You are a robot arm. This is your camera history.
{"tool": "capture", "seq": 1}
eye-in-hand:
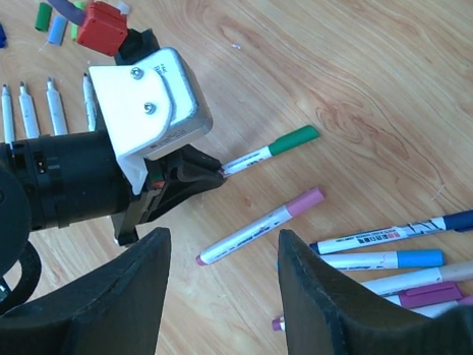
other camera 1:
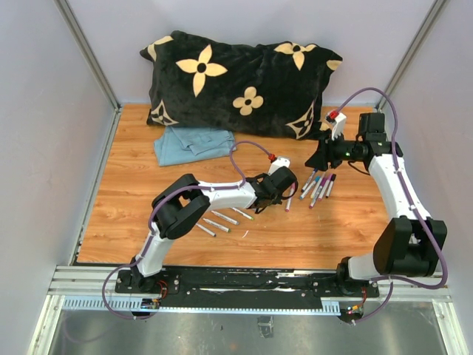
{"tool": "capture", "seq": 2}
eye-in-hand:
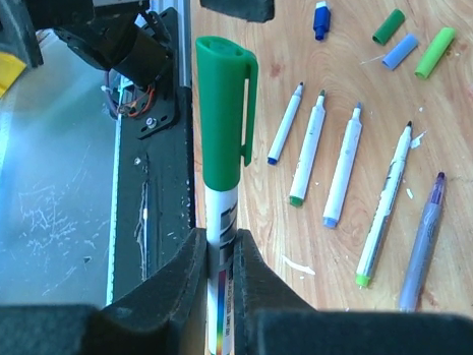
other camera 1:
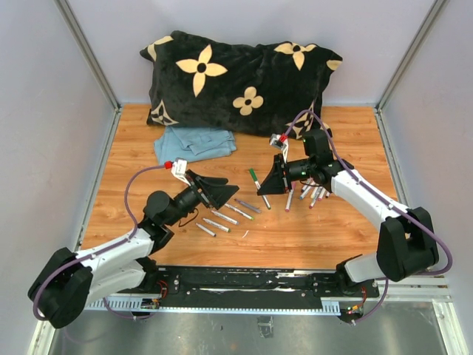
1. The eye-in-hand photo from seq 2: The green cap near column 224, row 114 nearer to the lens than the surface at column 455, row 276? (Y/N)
Y
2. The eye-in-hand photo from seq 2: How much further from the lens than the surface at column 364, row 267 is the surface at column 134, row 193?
19.8 cm.
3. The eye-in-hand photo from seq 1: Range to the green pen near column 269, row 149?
33.3 cm from the camera.
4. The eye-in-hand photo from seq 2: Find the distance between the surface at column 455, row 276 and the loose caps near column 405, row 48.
Just about 18.9 cm.
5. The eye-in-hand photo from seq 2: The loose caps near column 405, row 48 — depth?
That's 33.3 cm.
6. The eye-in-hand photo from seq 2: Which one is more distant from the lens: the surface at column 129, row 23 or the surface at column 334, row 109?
The surface at column 129, row 23, by depth.
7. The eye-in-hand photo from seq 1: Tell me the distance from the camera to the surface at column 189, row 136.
It's about 19.4 cm away.
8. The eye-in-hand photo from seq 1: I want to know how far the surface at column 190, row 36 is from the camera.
About 38.6 cm from the camera.
